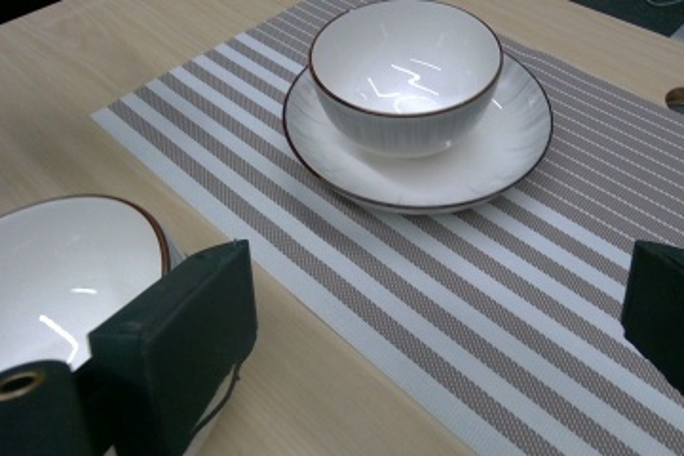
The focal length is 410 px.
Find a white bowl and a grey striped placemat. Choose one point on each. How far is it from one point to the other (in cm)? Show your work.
White bowl: pixel (407, 56), depth ~ 26.3 cm
Grey striped placemat: pixel (472, 297), depth ~ 23.8 cm
Offset across the image ~ 15.4 cm
Depth offset = 26.3 - 23.8 = 2.5 cm
Straight-line distance = sqrt(offset across the image**2 + depth offset**2) = sqrt(15.4**2 + 2.5**2) = 15.6 cm
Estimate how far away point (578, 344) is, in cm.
22.3
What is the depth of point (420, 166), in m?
0.285
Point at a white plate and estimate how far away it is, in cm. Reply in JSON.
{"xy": [443, 183], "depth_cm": 27.5}
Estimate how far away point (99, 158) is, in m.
0.297
